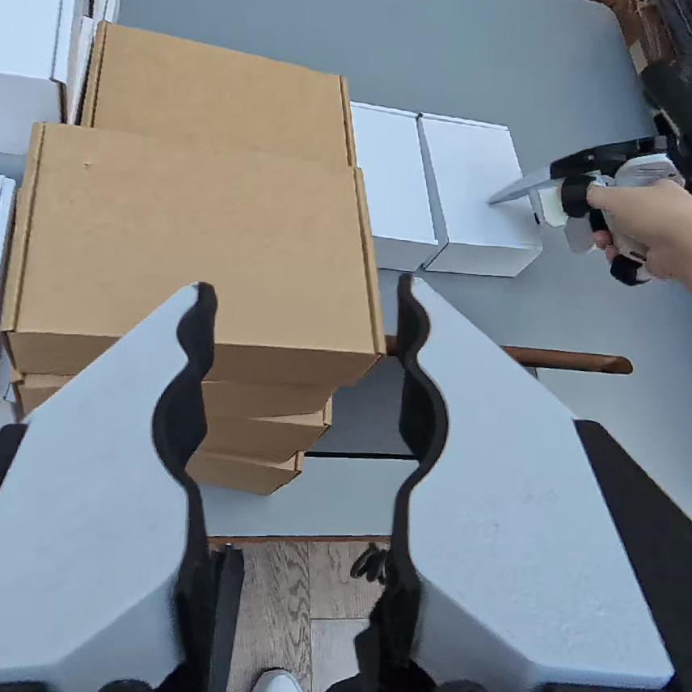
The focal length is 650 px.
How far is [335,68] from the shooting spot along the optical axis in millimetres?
727

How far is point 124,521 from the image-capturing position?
0.077 metres

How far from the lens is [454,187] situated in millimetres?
638

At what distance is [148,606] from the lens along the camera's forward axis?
0.222ft

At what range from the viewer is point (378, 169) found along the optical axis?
24.15 inches

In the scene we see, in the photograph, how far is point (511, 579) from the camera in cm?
7.2

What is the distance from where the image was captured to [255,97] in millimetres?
384

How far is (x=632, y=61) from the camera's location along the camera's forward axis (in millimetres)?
937
